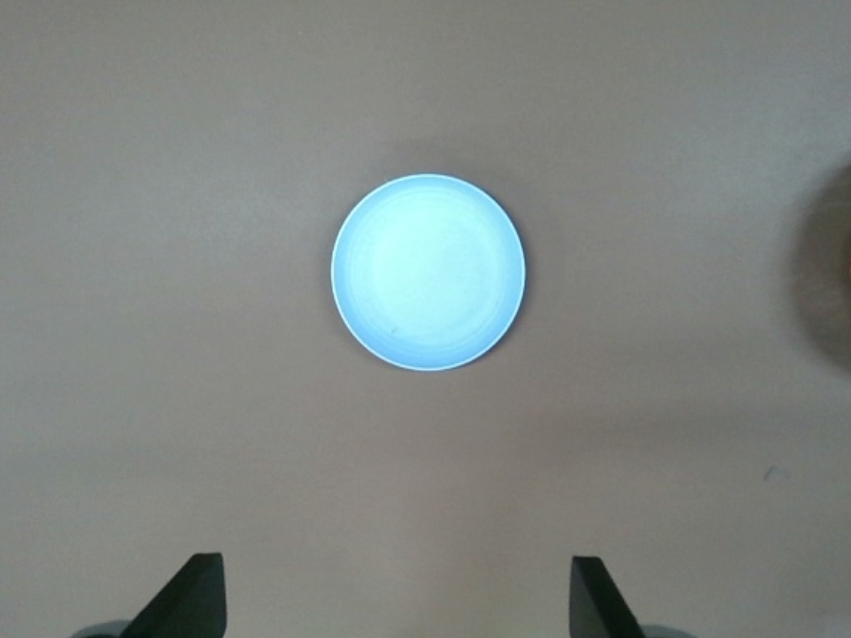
Check whether the width of the blue plate at (x=427, y=256) is under 10 inches.
=> Yes.
